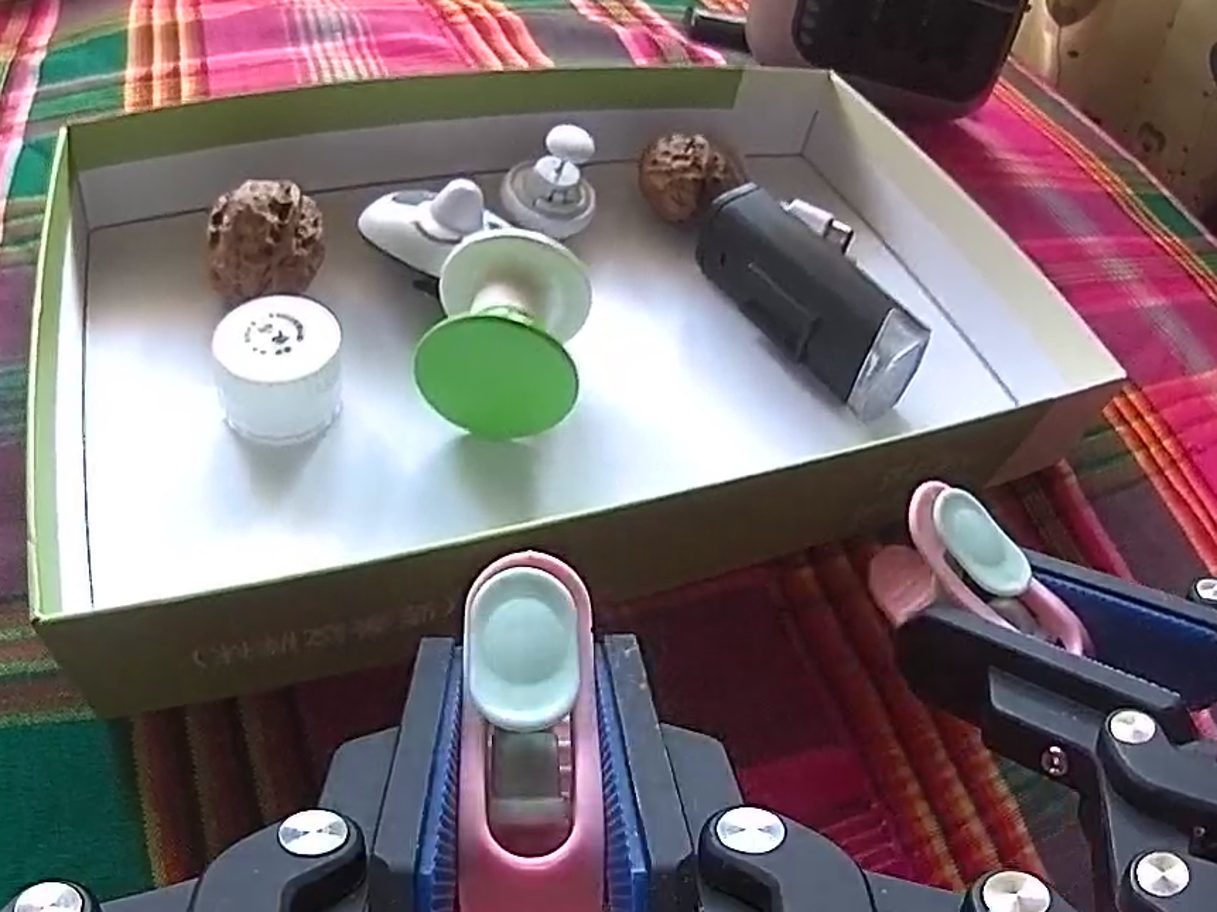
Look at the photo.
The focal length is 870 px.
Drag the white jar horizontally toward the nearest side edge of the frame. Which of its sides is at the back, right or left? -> Right
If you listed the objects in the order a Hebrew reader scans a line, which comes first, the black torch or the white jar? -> The black torch
